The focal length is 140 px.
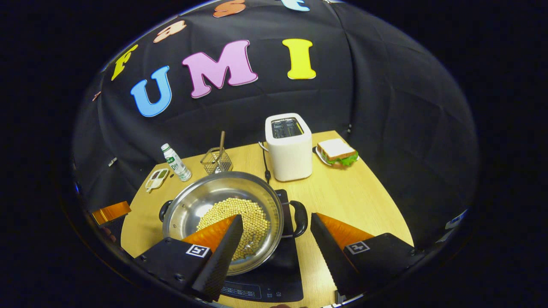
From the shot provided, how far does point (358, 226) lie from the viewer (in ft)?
0.85

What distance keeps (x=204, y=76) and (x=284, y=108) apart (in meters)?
0.50

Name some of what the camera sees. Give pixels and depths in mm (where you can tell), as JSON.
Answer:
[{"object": "divided dish", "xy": [156, 179]}, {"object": "black induction cooktop", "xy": [274, 280]}, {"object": "sandwich", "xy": [337, 152], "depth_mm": 434}, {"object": "milk bottle", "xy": [176, 162], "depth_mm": 481}, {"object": "white toaster", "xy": [289, 147], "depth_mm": 355}, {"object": "steel pot", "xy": [188, 209], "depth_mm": 293}]

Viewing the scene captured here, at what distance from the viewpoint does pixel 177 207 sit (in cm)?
26.7

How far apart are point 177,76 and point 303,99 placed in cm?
73.3

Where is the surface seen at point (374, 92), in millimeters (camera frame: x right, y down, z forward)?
(582, -432, 552)

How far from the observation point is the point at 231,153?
2.152 feet

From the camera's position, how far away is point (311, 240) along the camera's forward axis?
26.0cm

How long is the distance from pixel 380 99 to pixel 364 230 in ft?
2.50

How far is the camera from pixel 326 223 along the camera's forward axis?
0.372 ft

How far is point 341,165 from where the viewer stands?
419 mm

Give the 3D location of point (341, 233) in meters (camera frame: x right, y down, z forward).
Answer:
(0.057, 0.073, 0.090)

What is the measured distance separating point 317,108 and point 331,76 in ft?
0.82

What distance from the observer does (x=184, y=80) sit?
0.51 m

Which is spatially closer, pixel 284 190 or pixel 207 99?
pixel 284 190

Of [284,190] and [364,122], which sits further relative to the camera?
[364,122]

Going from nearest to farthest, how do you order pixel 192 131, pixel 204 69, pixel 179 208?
1. pixel 179 208
2. pixel 204 69
3. pixel 192 131

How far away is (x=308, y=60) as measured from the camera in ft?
1.80
